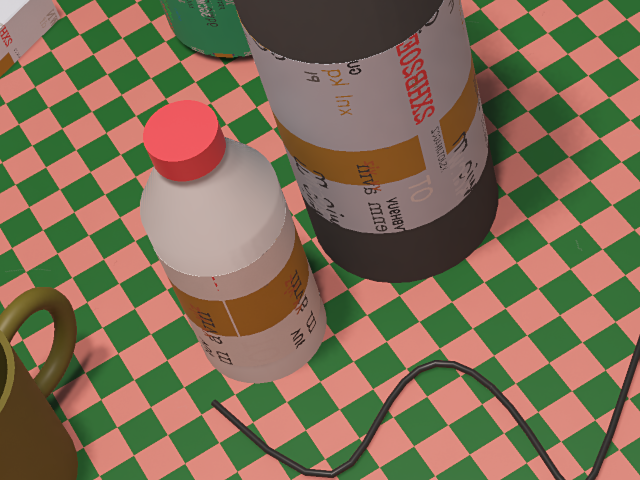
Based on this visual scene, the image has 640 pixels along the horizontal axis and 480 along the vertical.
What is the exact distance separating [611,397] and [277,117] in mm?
184

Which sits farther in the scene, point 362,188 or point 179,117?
point 362,188

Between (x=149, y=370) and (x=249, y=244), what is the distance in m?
0.121

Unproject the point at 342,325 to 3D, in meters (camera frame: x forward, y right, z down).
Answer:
(0.805, 0.010, 0.038)

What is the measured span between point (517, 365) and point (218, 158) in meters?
0.171

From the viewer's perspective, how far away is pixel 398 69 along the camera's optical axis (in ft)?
2.285

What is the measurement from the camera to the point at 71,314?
783mm

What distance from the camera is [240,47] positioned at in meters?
0.895

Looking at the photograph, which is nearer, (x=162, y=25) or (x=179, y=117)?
(x=179, y=117)

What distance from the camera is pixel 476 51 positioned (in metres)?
0.880

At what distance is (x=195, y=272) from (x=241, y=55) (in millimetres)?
204

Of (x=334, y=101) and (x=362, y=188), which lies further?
(x=362, y=188)

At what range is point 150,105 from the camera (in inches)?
35.51

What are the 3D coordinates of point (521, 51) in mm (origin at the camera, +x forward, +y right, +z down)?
(874, 98, -92)

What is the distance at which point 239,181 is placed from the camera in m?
0.709

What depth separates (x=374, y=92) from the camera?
0.702m

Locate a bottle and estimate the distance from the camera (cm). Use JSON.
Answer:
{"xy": [229, 247], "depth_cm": 71.3}

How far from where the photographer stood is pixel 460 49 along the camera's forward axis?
2.378 feet
